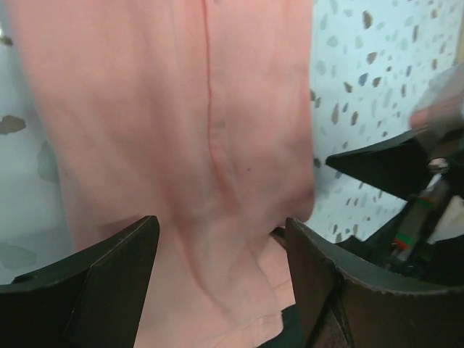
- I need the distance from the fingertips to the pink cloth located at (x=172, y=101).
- approximately 0.068m
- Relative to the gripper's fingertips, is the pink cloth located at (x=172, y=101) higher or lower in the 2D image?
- higher
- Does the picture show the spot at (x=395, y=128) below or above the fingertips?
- above
